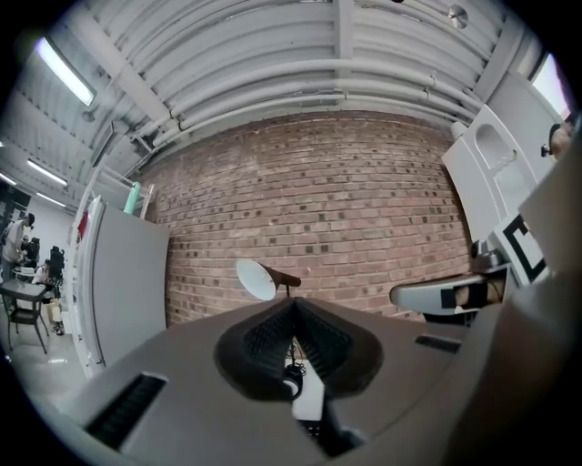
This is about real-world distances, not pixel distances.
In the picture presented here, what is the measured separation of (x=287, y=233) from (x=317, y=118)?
1.041m

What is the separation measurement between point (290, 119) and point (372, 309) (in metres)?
1.512

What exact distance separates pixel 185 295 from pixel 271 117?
5.291 ft

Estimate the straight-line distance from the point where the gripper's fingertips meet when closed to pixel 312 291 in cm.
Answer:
59.8

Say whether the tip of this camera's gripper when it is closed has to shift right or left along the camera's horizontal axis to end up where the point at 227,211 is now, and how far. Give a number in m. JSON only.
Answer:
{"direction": "left", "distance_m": 0.422}

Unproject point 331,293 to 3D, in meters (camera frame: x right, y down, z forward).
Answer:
(0.199, 0.305, 0.632)

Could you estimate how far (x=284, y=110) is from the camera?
1073mm

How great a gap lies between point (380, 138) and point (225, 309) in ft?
5.225

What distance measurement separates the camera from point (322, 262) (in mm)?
679

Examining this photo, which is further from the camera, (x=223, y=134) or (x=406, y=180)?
(x=223, y=134)

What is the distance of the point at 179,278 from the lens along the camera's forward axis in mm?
770

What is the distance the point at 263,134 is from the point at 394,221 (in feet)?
3.837

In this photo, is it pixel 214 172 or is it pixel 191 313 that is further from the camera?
pixel 214 172

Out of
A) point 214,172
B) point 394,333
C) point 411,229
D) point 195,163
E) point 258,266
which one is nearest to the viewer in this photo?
point 394,333

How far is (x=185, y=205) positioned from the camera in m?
0.926

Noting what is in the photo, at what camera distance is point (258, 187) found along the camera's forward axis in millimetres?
853

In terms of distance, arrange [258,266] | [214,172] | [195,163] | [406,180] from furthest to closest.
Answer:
[195,163] → [214,172] → [406,180] → [258,266]

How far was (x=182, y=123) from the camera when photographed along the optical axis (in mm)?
881

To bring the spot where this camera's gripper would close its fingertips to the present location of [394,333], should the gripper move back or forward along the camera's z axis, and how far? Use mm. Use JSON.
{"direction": "back", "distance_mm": 69}

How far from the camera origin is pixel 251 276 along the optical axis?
404 mm

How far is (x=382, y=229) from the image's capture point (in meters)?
0.671

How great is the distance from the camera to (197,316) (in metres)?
0.684

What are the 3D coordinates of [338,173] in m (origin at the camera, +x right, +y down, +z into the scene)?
(0.297, -0.368, 0.797)

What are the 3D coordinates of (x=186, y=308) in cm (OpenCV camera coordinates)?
(-68.7, 50.8, 70.4)

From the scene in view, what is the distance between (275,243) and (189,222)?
68.9 centimetres

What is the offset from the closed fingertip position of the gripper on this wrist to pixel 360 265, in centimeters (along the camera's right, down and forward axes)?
(34.4, 11.6, 53.5)

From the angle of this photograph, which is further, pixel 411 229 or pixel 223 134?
pixel 223 134
